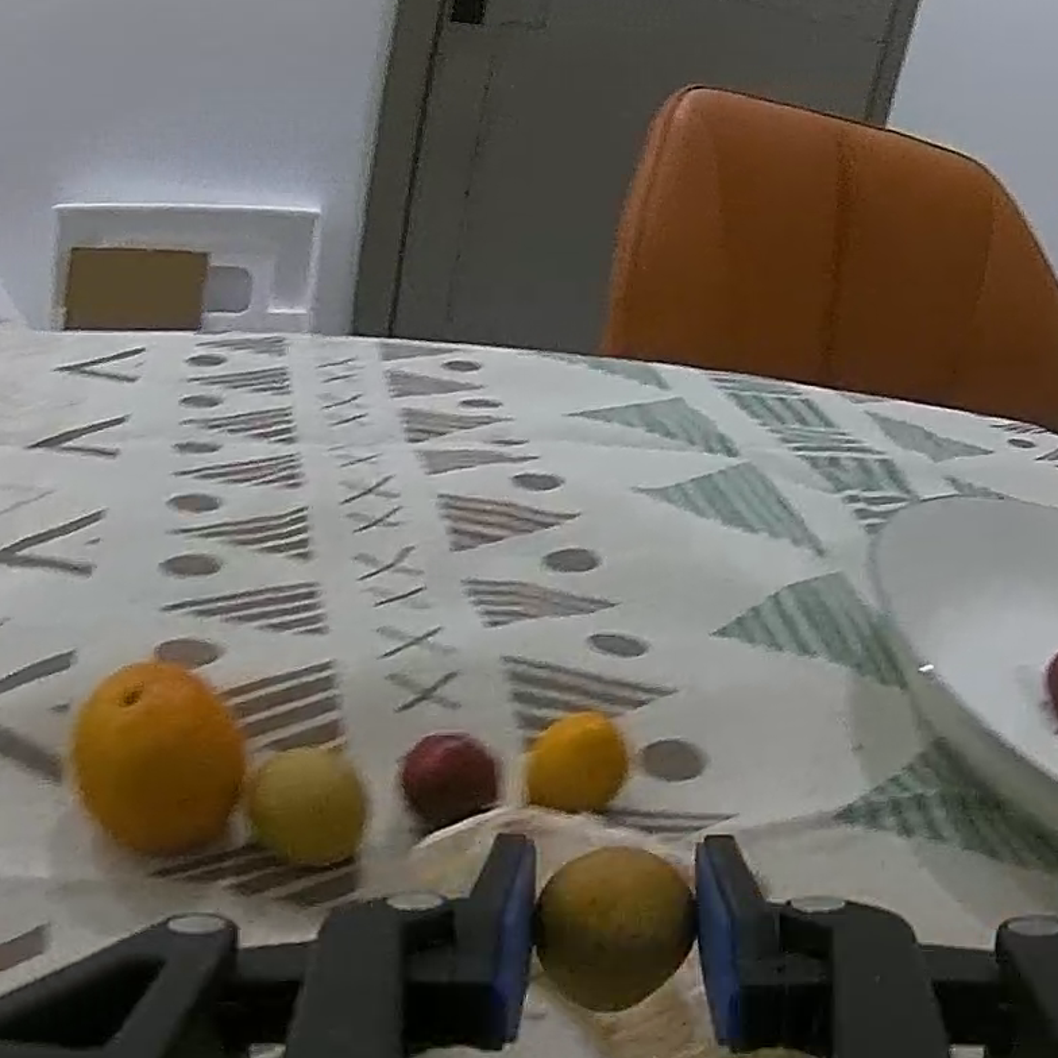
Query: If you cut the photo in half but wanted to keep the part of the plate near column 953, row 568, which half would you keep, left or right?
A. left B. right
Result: B.
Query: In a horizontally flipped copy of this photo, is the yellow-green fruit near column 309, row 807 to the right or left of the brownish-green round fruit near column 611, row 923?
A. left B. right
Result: B.
